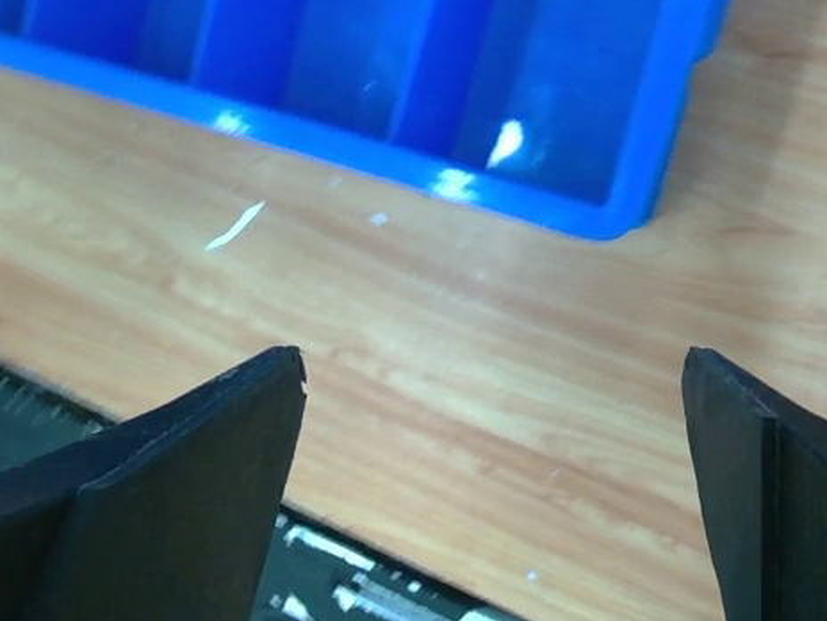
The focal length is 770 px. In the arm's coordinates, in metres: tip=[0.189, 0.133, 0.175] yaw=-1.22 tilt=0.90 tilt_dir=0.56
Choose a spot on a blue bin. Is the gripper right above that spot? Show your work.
Blue bin: pixel (441, 27)
Spot straight below the gripper: (613, 315)
Error right in the picture ≈ -0.053 m
Error up in the picture ≈ 0.105 m
Picture right, in the arm's axes = (cos(yaw), sin(yaw)) = (cos(-1.22), sin(-1.22)) = (0.344, -0.939)
Picture up, in the arm's axes = (-sin(yaw), cos(yaw)) = (0.939, 0.344)
Move = error right · picture right + error up · picture up = -0.053 · (0.344, -0.939) + 0.105 · (0.939, 0.344) = (0.080, 0.086) m
New position = tip + move = (0.189, 0.133) + (0.080, 0.086) = (0.269, 0.219) m
Length of the move = √(0.080² + 0.086²) = 0.117 m
Lined up (within 0.02 m)? 0.117 ≥ 0.02, so no
